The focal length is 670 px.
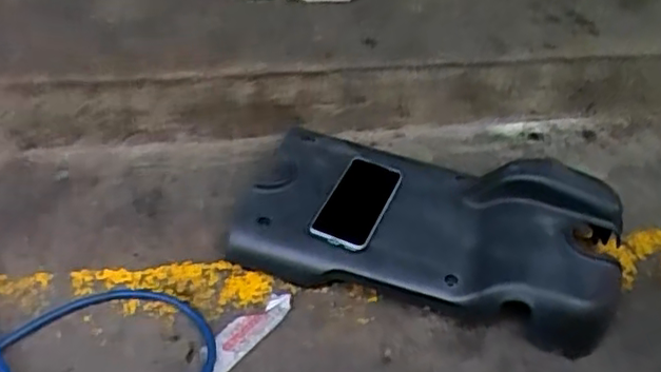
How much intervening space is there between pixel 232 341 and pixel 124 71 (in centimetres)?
38.8

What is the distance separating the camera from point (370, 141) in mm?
1036

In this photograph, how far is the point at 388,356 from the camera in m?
0.786

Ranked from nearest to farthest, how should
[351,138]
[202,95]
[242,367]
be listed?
[242,367]
[202,95]
[351,138]

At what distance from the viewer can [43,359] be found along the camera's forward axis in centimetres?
73.4

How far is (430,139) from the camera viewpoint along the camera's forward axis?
3.504ft

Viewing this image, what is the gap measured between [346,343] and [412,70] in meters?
0.413

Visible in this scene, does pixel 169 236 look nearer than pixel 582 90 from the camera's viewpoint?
Yes

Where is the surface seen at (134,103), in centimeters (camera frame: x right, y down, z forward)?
(-27.4, -11.5, 93.5)

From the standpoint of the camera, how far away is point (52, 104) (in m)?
0.901

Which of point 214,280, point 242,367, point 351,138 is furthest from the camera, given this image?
point 351,138

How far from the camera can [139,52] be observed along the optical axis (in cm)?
92.8

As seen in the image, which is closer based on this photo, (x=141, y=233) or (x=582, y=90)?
(x=141, y=233)

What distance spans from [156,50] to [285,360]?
0.454m

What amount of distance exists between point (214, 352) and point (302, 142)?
0.322 metres

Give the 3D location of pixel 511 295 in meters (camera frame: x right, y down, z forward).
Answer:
(0.209, 0.126, 0.769)

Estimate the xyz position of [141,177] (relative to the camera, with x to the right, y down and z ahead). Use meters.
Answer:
(-0.271, -0.012, 0.962)

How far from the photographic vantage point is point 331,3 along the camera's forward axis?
3.423 ft

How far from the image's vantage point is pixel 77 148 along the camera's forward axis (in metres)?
0.967

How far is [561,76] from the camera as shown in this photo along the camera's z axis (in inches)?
39.19

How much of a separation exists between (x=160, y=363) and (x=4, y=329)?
178 millimetres

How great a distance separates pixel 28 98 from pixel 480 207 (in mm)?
616

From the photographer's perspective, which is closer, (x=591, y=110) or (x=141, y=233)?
(x=141, y=233)
